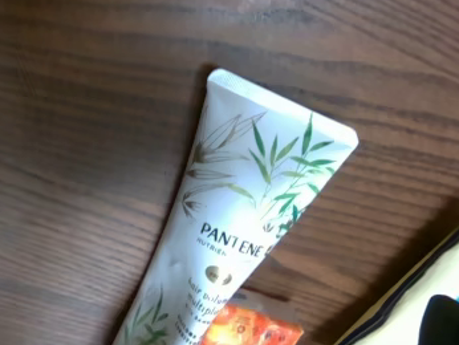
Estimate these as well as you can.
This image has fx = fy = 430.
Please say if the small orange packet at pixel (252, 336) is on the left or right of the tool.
right

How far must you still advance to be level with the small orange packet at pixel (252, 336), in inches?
3.9

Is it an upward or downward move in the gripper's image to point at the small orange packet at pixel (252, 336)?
down

